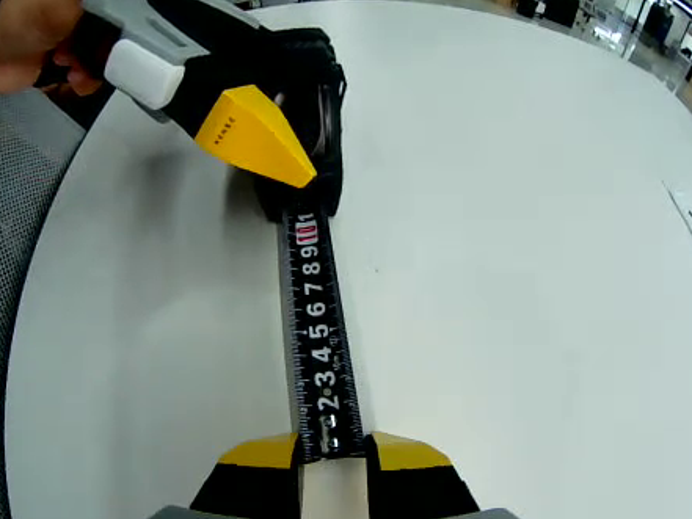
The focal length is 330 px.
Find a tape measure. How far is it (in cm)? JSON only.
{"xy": [320, 375], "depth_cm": 12.7}
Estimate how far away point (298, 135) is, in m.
0.14
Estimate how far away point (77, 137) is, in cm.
24.6
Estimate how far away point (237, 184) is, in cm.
19.2
